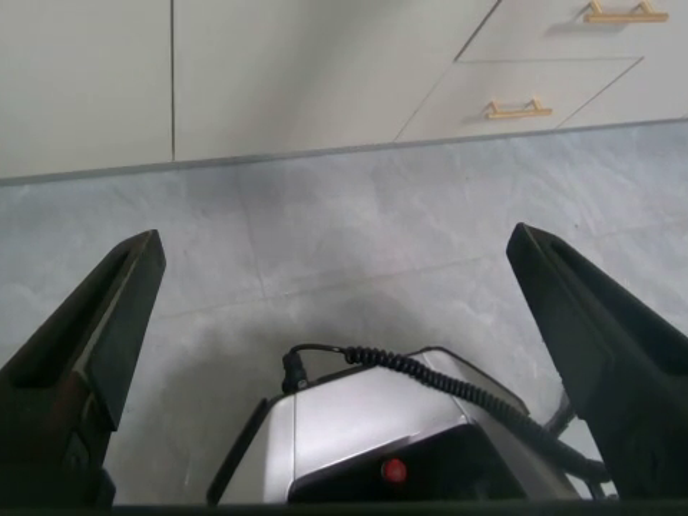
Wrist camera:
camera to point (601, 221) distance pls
1.170 m.

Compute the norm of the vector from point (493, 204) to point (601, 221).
0.297 m.

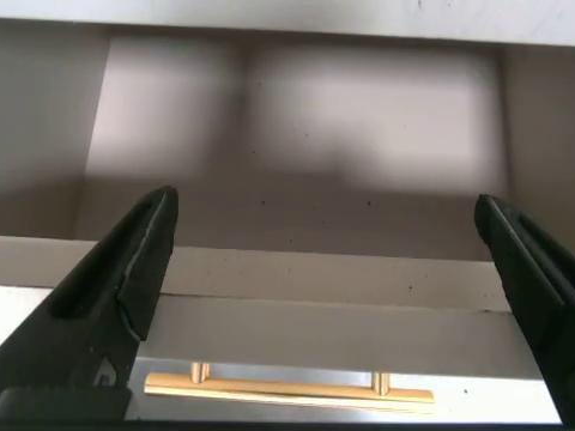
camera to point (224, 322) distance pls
0.122 m.

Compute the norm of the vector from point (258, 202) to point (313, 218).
0.043 m.

